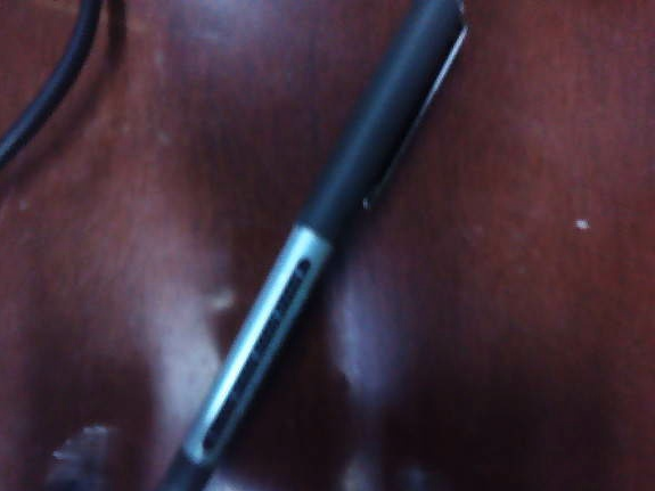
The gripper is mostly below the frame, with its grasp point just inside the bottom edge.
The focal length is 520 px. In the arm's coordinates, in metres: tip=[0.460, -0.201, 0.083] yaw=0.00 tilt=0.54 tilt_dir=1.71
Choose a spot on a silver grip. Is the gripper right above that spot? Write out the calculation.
Silver grip: at (269, 330)
Going straight down, the gripper lands at: (268, 441)
Gap right in the picture ~ 0.002 m
Gap up in the picture ~ 0.027 m
Picture right, in the arm's axes = (cos(yaw), sin(yaw)) = (cos(0.00), sin(0.00)) = (1.000, 0.000)
Picture up, in the arm's axes = (-sin(yaw), cos(yaw)) = (0.000, 1.000)
Move = gap right * picture right + gap up * picture up = 0.002 * (1.000, 0.000) + 0.027 * (0.000, 1.000) = (0.002, 0.027) m
Target = tip + move = (0.460, -0.201) + (0.002, 0.027) = (0.462, -0.174) m
Length of the move = sqrt(0.002**2 + 0.027**2) = 0.027 m
Lined up (within 0.02 m)? 0.027 >= 0.02, so no
